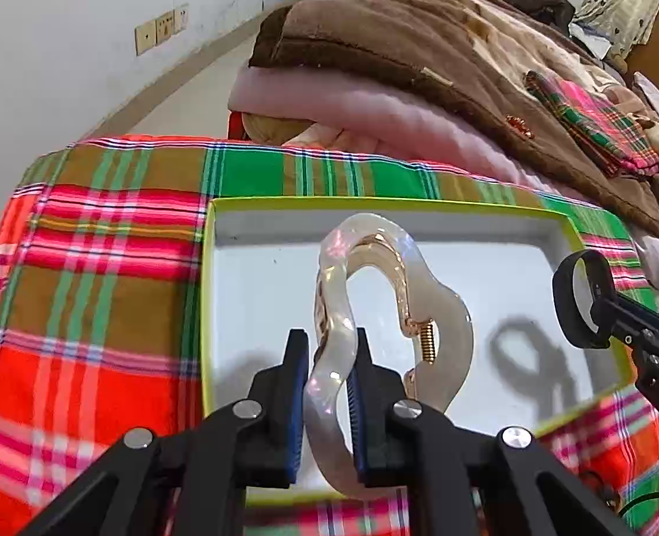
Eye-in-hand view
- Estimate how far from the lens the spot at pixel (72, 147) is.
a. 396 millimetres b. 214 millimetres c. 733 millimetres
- b
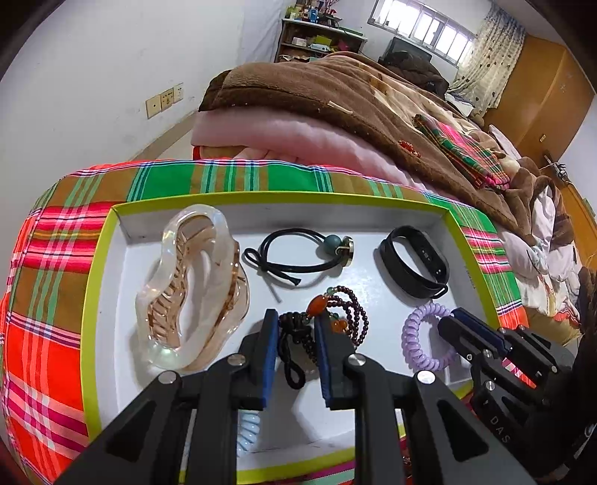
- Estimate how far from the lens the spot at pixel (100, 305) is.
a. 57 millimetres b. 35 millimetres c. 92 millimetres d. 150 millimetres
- c
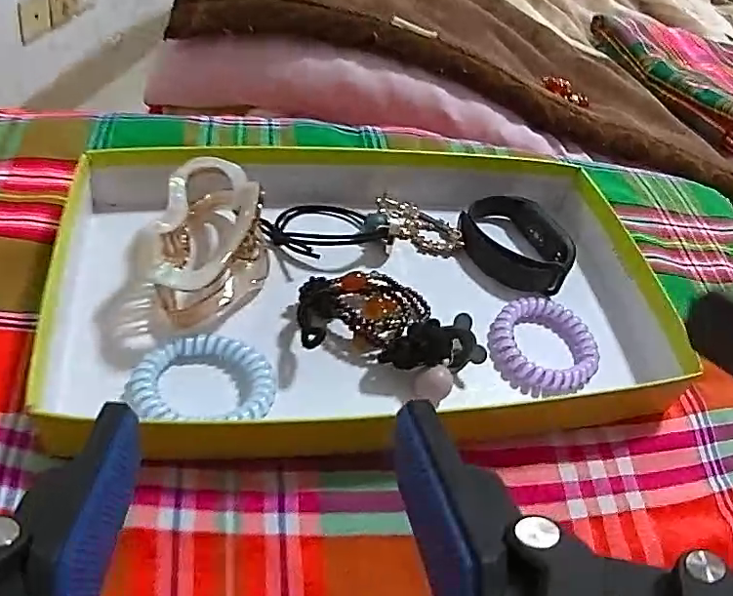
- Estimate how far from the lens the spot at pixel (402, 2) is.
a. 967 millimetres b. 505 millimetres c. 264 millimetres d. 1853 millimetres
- b
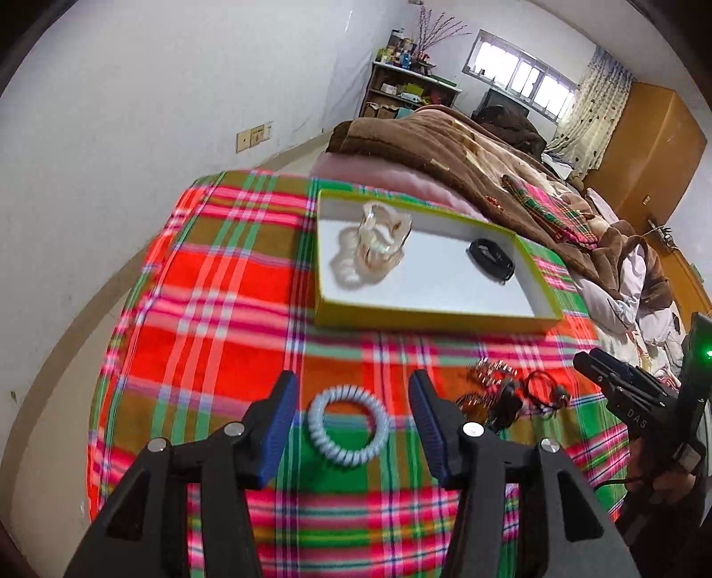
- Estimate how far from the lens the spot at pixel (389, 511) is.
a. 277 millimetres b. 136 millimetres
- b
